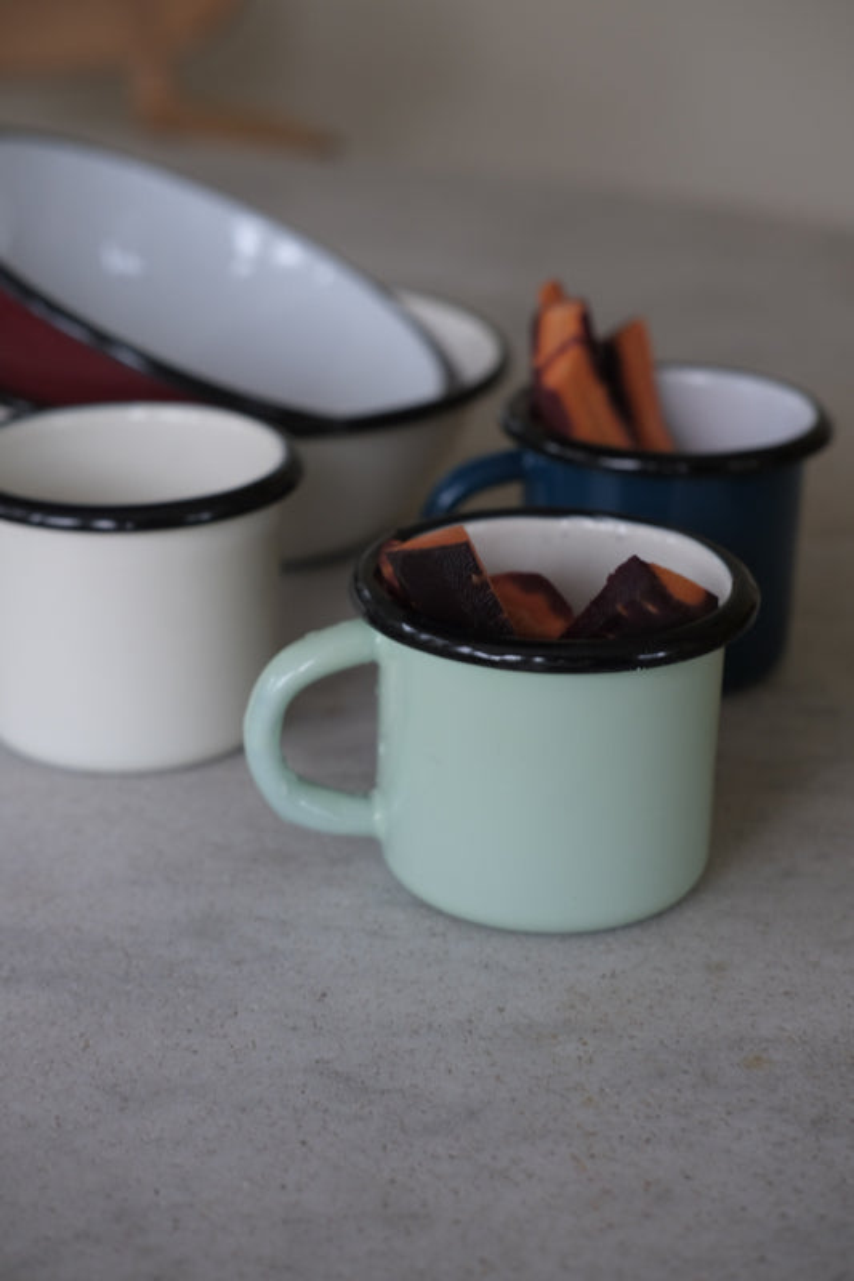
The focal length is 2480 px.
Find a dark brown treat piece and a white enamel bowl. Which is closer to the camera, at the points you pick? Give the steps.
Dark brown treat piece: at (641, 602), depth ≈ 53.8 cm
White enamel bowl: at (388, 445), depth ≈ 70.9 cm
Depths: 53.8 < 70.9
Closer: dark brown treat piece
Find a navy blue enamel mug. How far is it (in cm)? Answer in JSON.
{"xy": [684, 482], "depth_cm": 63.2}
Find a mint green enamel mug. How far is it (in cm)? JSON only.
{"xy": [527, 735], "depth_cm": 53.1}
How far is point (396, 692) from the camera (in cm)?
54.9
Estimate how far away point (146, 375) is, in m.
0.68
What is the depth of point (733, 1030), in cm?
53.1
